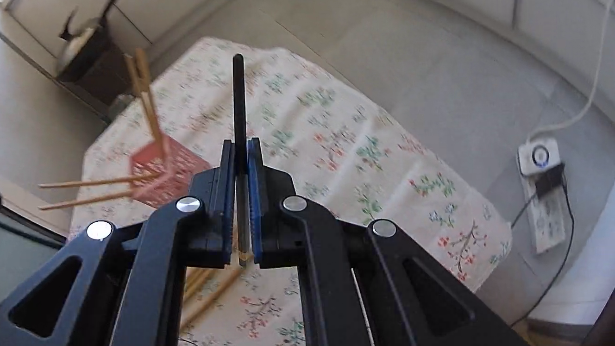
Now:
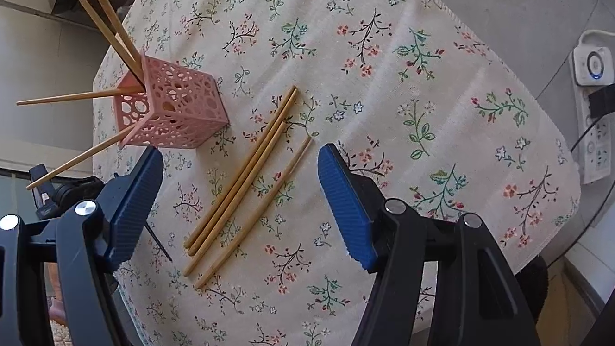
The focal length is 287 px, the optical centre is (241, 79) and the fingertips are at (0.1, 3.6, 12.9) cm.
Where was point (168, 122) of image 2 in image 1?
[175, 188]
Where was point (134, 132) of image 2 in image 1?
[145, 191]
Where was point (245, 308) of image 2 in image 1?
out of view
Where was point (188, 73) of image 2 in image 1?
[194, 157]
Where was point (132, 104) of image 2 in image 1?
[142, 171]
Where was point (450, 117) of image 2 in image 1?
[394, 195]
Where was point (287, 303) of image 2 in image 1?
out of view
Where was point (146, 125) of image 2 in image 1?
[157, 187]
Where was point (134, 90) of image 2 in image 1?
[148, 160]
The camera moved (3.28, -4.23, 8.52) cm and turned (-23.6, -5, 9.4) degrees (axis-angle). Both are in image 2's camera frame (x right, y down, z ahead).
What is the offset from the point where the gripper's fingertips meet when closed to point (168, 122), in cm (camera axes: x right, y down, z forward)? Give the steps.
Match in image 1: (175, 188)
Lens distortion: too large to triangulate
Depth ≈ 26.8 cm
Right of the camera ≈ -7.0 cm
Down from the camera ≈ 4.1 cm
Offset = (right, down, depth) − fingertips = (-7.0, 4.1, 26.8) − (0.1, 3.6, 12.9) = (-7.1, 0.5, 13.9) cm
Between the fingers? no
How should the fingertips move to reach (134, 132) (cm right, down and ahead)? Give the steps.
Match in image 1: (145, 191)
Lens distortion: too large to triangulate
Depth ≈ 25.3 cm
Right of the camera ≈ -10.0 cm
Down from the camera ≈ 5.0 cm
Offset = (right, down, depth) − fingertips = (-10.0, 5.0, 25.3) − (0.1, 3.6, 12.9) = (-10.1, 1.4, 12.4) cm
Between the fingers? no
